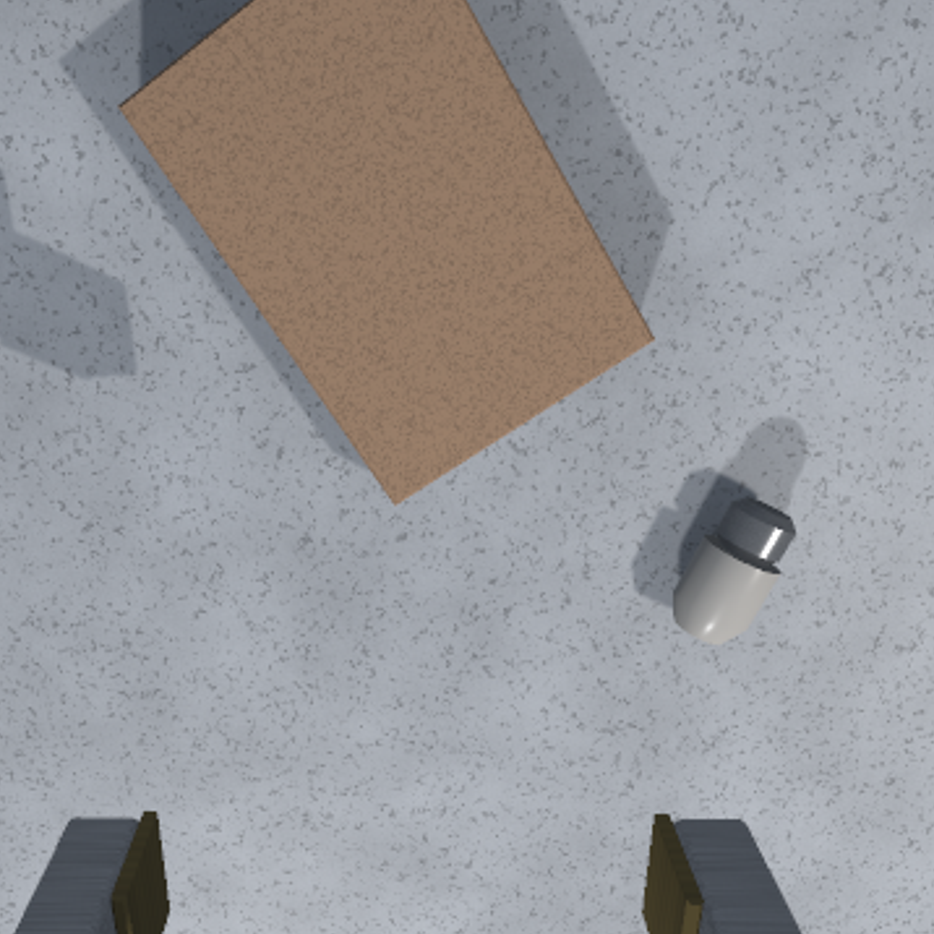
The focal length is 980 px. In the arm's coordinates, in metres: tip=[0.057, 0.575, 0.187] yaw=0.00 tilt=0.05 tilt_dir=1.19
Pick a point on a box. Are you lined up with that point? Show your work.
Box: pixel (390, 210)
Where the gripper would land: (394, 556)
Offset right in the image ≈ 0.000 m
Offset up in the image ≈ 0.093 m
Image right, in the arm's axes = (cos(yaw), sin(yaw)) = (cos(0.00), sin(0.00)) = (1.000, 0.000)
Image up, in the arm's axes = (-sin(yaw), cos(yaw)) = (0.000, 1.000)
Move = offset right · image right + offset up · image up = 0.000 · (1.000, 0.000) + 0.093 · (0.000, 1.000) = (0.000, 0.093) m
Goal = tip + move = (0.057, 0.575) + (0.000, 0.093) = (0.057, 0.668) m
Distance to move = √(0.000² + 0.093²) = 0.093 m
Lined up (within 0.02 m)? 0.093 ≥ 0.02, so no
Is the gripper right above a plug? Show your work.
Plug: pixel (731, 572)
Where the gripper would land: (394, 556)
Offset right in the image ≈ 0.088 m
Offset up in the image ≈ 0.002 m
Image right, in the arm's axes = (cos(yaw), sin(yaw)) = (cos(0.00), sin(0.00)) = (1.000, 0.000)
Image up, in the arm's axes = (-sin(yaw), cos(yaw)) = (0.000, 1.000)
Move = offset right · image right + offset up · image up = 0.088 · (1.000, 0.000) + 0.002 · (0.000, 1.000) = (0.088, 0.002) m
Goal = tip + move = (0.057, 0.575) + (0.088, 0.002) = (0.145, 0.577) m
Distance to move = √(0.088² + 0.002²) = 0.088 m
Lined up (within 0.02 m)? 0.088 ≥ 0.02, so no
